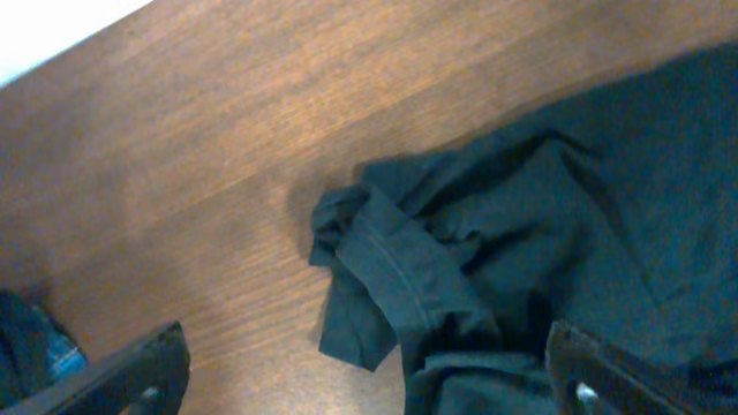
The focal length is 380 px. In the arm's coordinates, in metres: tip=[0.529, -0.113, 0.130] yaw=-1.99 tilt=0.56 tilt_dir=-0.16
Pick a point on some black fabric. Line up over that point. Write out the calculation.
Black fabric: pixel (565, 220)
Going straight down, the gripper lands at: (401, 285)
Offset right in the image ~ 0.091 m
Offset up in the image ~ 0.036 m
Image right, in the arm's axes = (cos(yaw), sin(yaw)) = (cos(-1.99), sin(-1.99)) = (-0.407, -0.913)
Image up, in the arm's axes = (-sin(yaw), cos(yaw)) = (0.913, -0.407)
Move = offset right * image right + offset up * image up = 0.091 * (-0.407, -0.913) + 0.036 * (0.913, -0.407) = (-0.004, -0.098) m
Goal = tip + move = (0.529, -0.113) + (-0.004, -0.098) = (0.525, -0.211) m
Distance to move = sqrt((-0.004)**2 + (-0.098)**2) = 0.098 m
Lined up before the move (within 0.02 m)? 0.098 >= 0.02, so no
